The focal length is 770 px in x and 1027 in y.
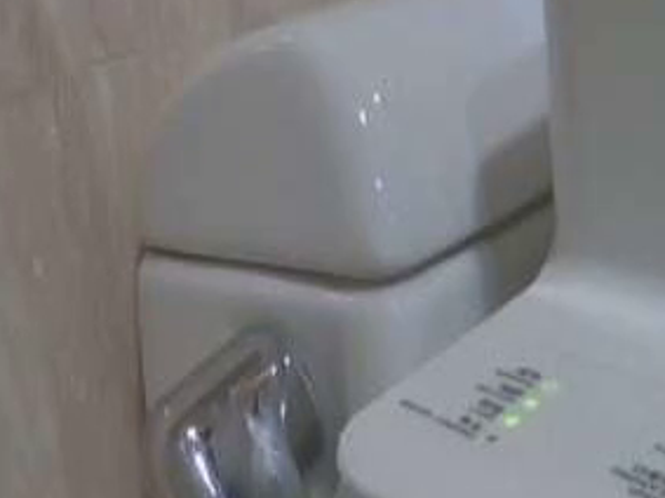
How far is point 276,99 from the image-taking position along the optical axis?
0.31m

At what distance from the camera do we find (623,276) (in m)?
0.26

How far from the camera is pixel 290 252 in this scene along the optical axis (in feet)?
1.03

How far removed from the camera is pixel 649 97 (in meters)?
0.24

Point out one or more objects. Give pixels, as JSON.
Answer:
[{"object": "chrome flush lever", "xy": [247, 463]}]

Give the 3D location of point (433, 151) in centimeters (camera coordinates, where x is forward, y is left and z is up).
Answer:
(30.4, -3.8, 2.7)

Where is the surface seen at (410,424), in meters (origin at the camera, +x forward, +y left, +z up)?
(0.218, -0.021, -0.038)

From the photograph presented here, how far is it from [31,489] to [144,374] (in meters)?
0.07

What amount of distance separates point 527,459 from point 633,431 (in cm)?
3.0

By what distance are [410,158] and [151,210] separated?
0.459 ft

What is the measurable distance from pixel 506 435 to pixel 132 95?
247mm

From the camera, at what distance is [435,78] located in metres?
0.32

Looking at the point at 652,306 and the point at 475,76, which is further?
the point at 475,76

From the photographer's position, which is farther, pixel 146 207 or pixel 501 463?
pixel 146 207

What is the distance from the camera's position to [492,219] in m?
0.32

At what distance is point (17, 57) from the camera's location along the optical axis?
34.1 cm

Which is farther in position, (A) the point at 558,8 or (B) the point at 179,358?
(B) the point at 179,358

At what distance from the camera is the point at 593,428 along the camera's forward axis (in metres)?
0.21
